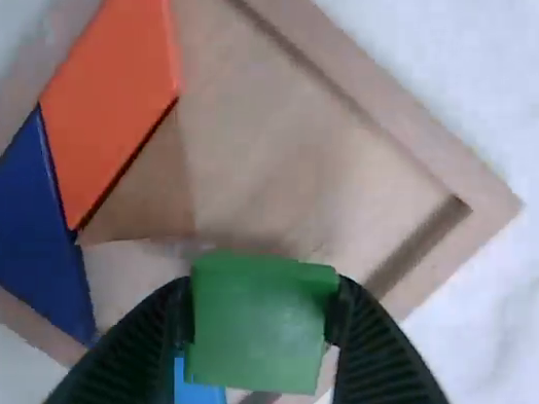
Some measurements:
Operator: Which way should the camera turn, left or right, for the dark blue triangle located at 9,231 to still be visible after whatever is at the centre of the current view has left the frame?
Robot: left
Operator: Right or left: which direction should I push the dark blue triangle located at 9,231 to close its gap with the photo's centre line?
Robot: right
